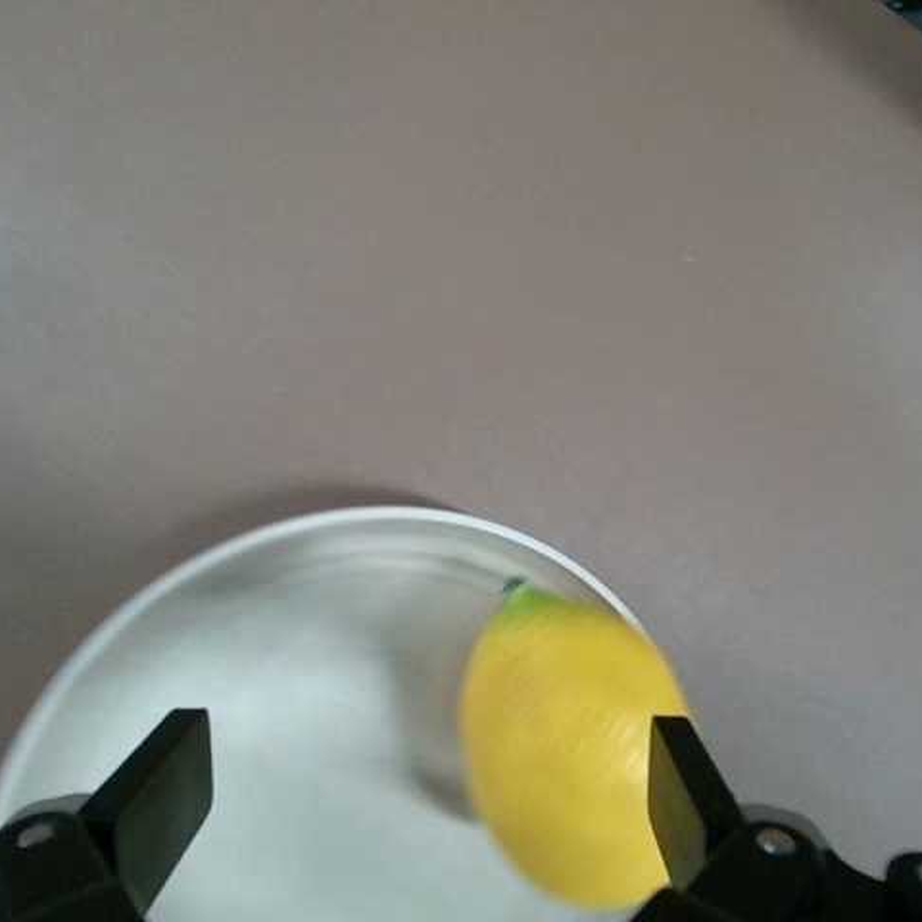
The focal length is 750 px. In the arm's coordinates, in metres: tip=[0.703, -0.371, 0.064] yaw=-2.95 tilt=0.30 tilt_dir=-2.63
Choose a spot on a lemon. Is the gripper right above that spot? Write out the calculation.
Lemon: at (563, 692)
Spot straight below the gripper: (388, 682)
Offset right in the picture ~ 0.041 m
Offset up in the picture ~ 0.003 m
Picture right, in the arm's axes = (cos(yaw), sin(yaw)) = (cos(-2.95), sin(-2.95)) = (-0.982, -0.190)
Picture up, in the arm's axes = (-sin(yaw), cos(yaw)) = (0.190, -0.982)
Move = offset right * picture right + offset up * picture up = 0.041 * (-0.982, -0.190) + 0.003 * (0.190, -0.982) = (-0.040, -0.011) m
Target = tip + move = (0.703, -0.371) + (-0.040, -0.011) = (0.663, -0.382) m
Distance to move = sqrt((-0.040)**2 + (-0.011)**2) = 0.041 m
Lined up (within 0.02 m)? 0.041 >= 0.02, so no
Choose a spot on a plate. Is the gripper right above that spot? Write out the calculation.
Plate: at (321, 632)
Spot straight below the gripper: (388, 682)
Offset right in the picture ~ -0.019 m
Offset up in the picture ~ 0.016 m
Picture right, in the arm's axes = (cos(yaw), sin(yaw)) = (cos(-2.95), sin(-2.95)) = (-0.982, -0.190)
Picture up, in the arm's axes = (-sin(yaw), cos(yaw)) = (0.190, -0.982)
Move = offset right * picture right + offset up * picture up = -0.019 * (-0.982, -0.190) + 0.016 * (0.190, -0.982) = (0.022, -0.012) m
Target = tip + move = (0.703, -0.371) + (0.022, -0.012) = (0.725, -0.383) m
Distance to move = sqrt(0.022**2 + (-0.012)**2) = 0.025 m
Lined up (within 0.02 m)? 0.025 >= 0.02, so no
